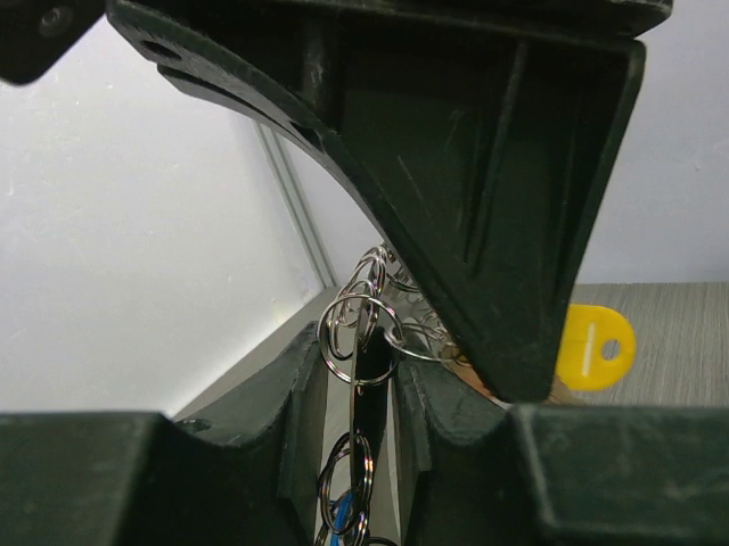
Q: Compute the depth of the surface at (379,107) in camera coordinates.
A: 98 mm
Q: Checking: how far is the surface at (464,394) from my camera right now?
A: 89 mm
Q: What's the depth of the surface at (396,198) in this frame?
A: 102 mm
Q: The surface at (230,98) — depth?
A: 115 mm
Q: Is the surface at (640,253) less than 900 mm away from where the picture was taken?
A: yes
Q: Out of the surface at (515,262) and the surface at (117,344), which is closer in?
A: the surface at (515,262)
